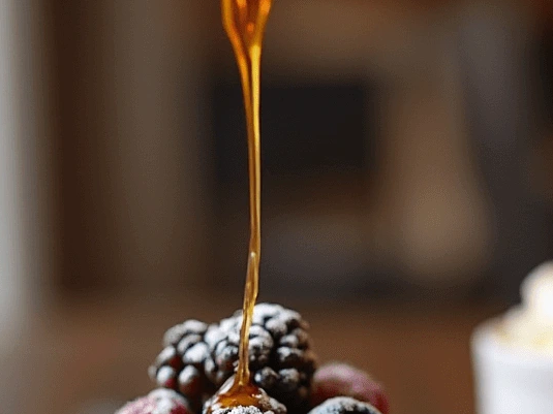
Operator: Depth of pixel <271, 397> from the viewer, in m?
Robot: 0.399 metres
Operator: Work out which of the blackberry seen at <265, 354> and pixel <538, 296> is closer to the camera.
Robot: the blackberry seen at <265, 354>
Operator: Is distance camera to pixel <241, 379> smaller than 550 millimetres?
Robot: yes
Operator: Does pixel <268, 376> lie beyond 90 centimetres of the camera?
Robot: no
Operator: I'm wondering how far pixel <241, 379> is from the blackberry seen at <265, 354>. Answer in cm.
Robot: 0.7 centimetres
